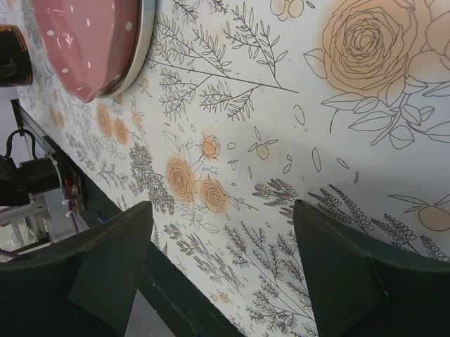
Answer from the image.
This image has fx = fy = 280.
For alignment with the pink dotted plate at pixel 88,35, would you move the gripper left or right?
Left
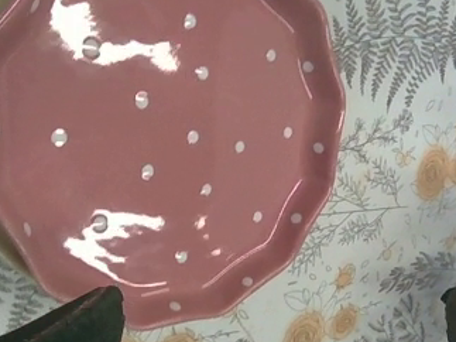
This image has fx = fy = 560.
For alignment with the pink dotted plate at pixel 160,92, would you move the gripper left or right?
Left
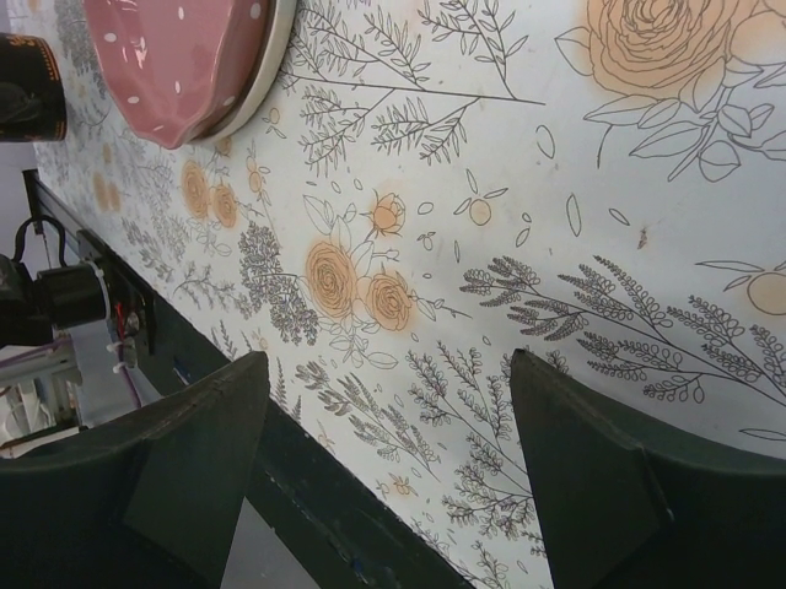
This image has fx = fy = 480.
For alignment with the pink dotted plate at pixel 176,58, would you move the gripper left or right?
Left
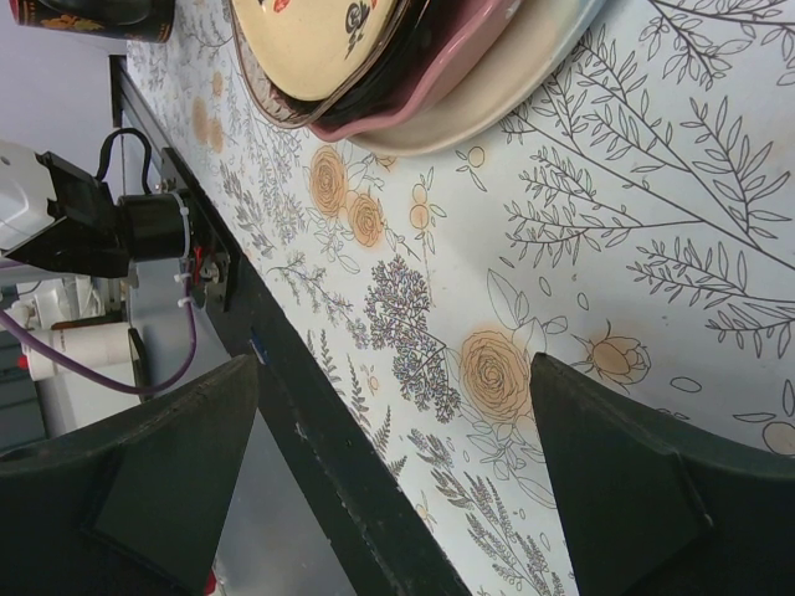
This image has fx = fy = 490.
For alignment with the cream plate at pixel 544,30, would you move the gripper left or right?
Right
